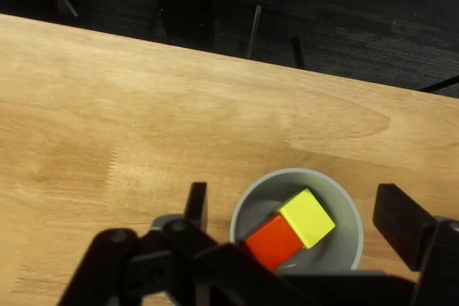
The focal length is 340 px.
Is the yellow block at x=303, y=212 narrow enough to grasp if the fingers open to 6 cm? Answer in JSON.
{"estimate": true}
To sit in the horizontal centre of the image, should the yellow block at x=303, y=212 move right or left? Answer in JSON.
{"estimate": "left"}
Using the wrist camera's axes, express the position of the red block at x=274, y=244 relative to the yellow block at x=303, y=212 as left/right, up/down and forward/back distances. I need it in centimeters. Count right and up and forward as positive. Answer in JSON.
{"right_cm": -2.0, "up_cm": -2.2, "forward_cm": -0.2}
